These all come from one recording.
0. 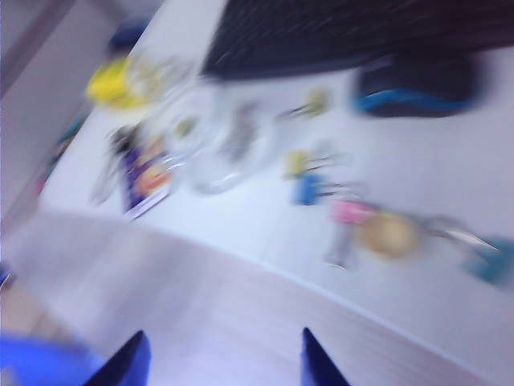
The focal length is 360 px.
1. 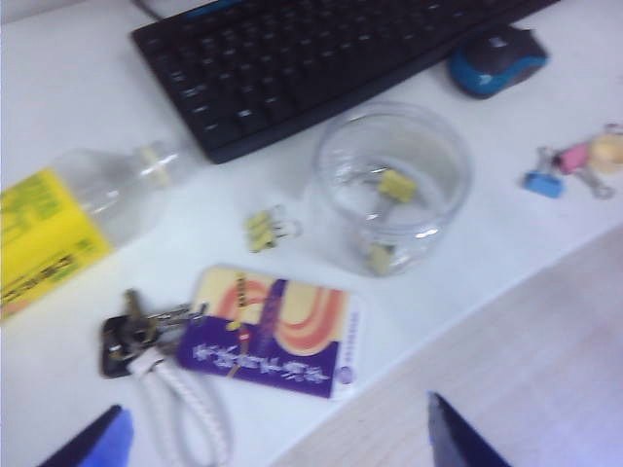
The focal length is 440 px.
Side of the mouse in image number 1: right.
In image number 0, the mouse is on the right.
